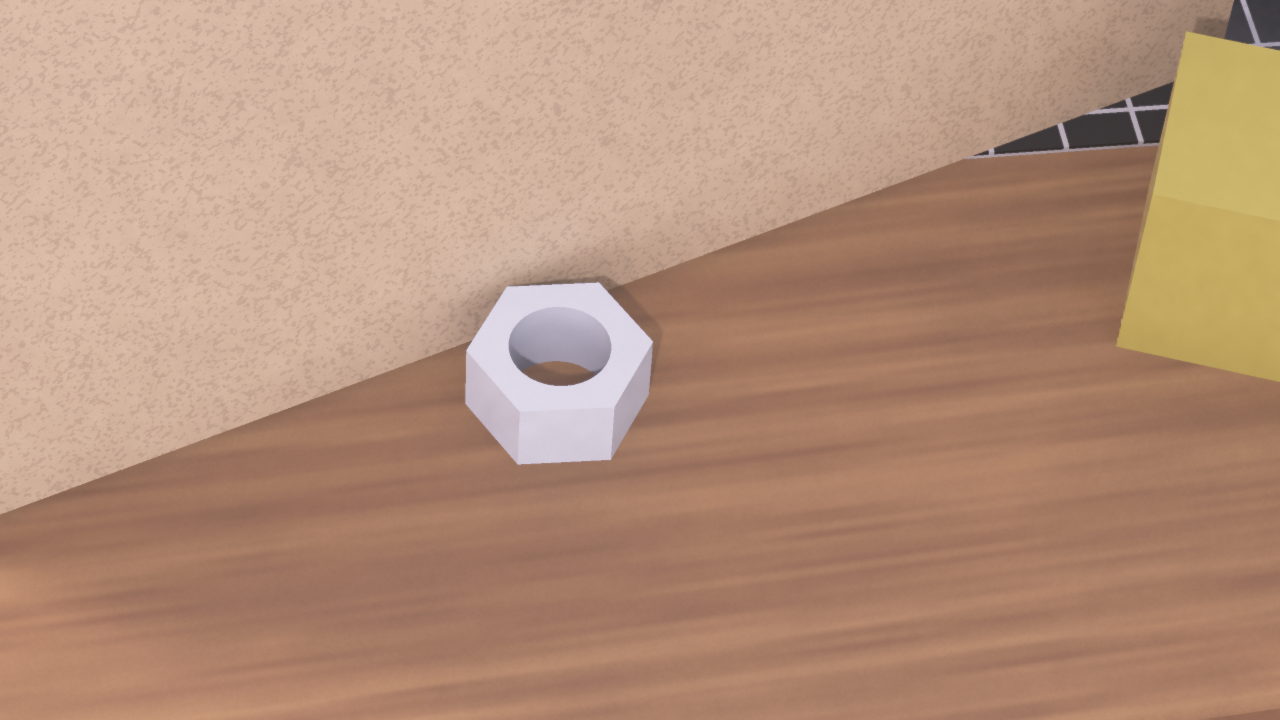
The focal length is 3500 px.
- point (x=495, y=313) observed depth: 69.5 cm
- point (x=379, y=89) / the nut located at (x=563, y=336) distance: 8.4 cm
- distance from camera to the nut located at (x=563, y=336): 70.4 cm
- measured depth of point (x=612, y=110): 67.8 cm
